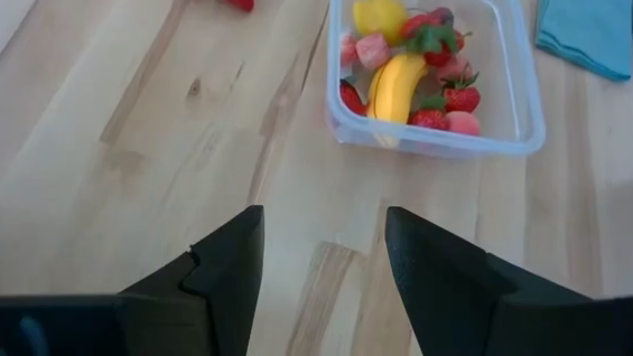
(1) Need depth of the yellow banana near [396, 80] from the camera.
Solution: 30.0 cm.
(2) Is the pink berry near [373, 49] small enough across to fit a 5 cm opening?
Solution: Yes.
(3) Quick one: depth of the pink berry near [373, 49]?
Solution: 30.5 cm.
